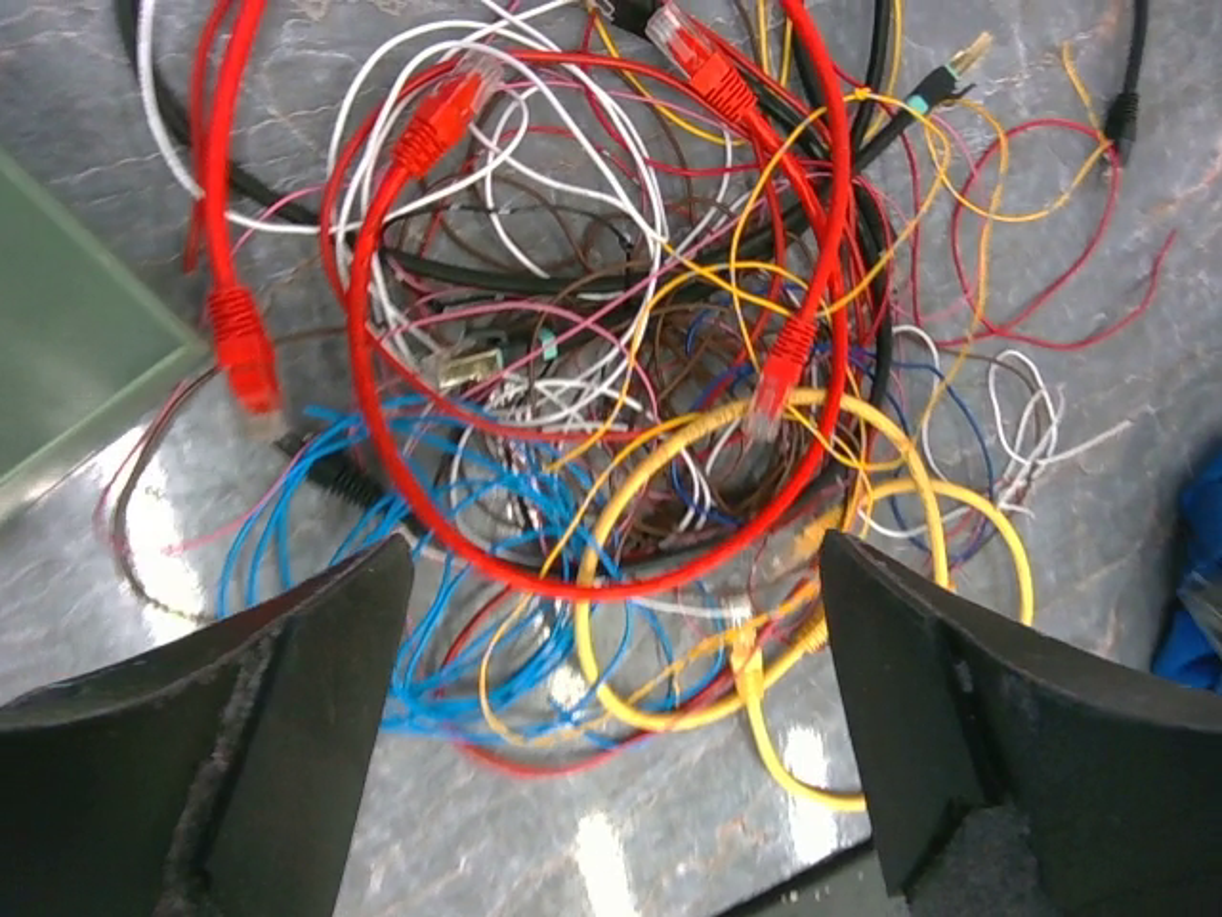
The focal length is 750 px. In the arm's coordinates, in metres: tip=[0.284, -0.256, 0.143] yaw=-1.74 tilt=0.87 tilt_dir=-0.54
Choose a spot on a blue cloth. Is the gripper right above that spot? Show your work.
Blue cloth: pixel (1186, 658)
Spot straight below the gripper: (493, 493)
Offset right in the picture: about 0.401 m
Offset up in the picture: about -0.122 m
Picture right, in the arm's axes = (cos(yaw), sin(yaw)) = (cos(-1.74), sin(-1.74)) = (-0.168, -0.986)
Picture up, in the arm's axes = (-sin(yaw), cos(yaw)) = (0.986, -0.168)
Move = offset right * picture right + offset up * picture up = 0.401 * (-0.168, -0.986) + (-0.122) * (0.986, -0.168) = (-0.188, -0.375) m
Goal = tip + move = (0.284, -0.256) + (-0.188, -0.375) = (0.096, -0.631) m
Length of the move = sqrt((-0.188)^2 + (-0.375)^2) = 0.419 m
Lined up (within 0.02 m)? 0.419 >= 0.02, so no
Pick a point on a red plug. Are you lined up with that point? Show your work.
Red plug: pixel (443, 115)
Spot straight below the gripper: (493, 493)
Offset right in the picture: about -0.014 m
Offset up in the picture: about 0.114 m
Picture right, in the arm's axes = (cos(yaw), sin(yaw)) = (cos(-1.74), sin(-1.74)) = (-0.168, -0.986)
Picture up, in the arm's axes = (-sin(yaw), cos(yaw)) = (0.986, -0.168)
Move = offset right * picture right + offset up * picture up = -0.014 * (-0.168, -0.986) + 0.114 * (0.986, -0.168) = (0.115, -0.005) m
Goal = tip + move = (0.284, -0.256) + (0.115, -0.005) = (0.399, -0.261) m
Length of the move = sqrt(0.115^2 + (-0.005)^2) = 0.115 m
Lined up (within 0.02 m)? 0.115 >= 0.02, so no
